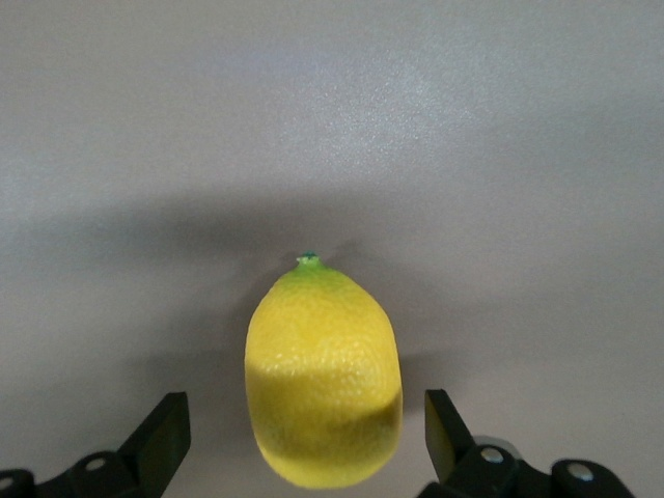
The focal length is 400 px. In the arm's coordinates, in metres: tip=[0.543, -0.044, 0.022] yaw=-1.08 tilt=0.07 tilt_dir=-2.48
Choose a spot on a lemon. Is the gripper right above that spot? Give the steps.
Lemon: at (322, 358)
Spot straight below the gripper: (308, 396)
Error right in the picture ≈ 0.007 m
Error up in the picture ≈ 0.030 m
Picture right, in the arm's axes = (cos(yaw), sin(yaw)) = (cos(-1.08), sin(-1.08)) = (0.471, -0.882)
Picture up, in the arm's axes = (-sin(yaw), cos(yaw)) = (0.882, 0.471)
Move = error right × picture right + error up × picture up = 0.007 × (0.471, -0.882) + 0.030 × (0.882, 0.471) = (0.030, 0.008) m
Target = tip + move = (0.543, -0.044) + (0.030, 0.008) = (0.573, -0.036) m
Length of the move = √(0.030² + 0.008²) = 0.031 m
Lined up (within 0.02 m)? 0.031 ≥ 0.02, so no
